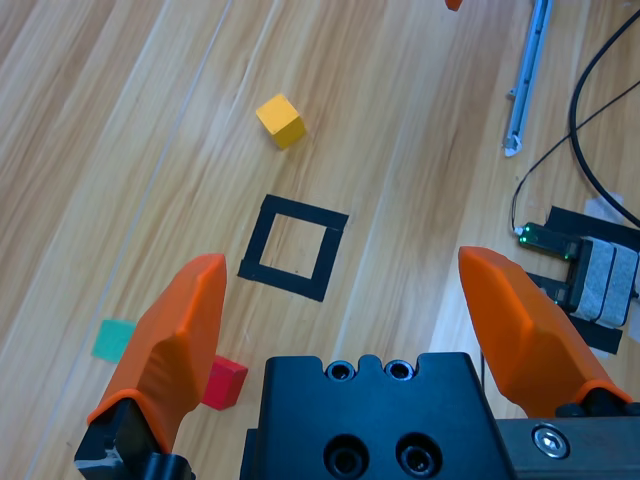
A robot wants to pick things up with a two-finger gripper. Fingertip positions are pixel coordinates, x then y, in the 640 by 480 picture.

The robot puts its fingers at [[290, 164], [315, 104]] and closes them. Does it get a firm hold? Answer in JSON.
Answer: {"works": false, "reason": "slips"}

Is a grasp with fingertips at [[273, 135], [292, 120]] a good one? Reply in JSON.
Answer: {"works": false, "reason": "too_narrow"}

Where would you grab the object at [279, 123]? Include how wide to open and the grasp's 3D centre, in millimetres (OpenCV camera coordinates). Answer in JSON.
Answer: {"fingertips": [[263, 142], [302, 112]], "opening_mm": 60, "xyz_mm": [-43, -139, 474]}

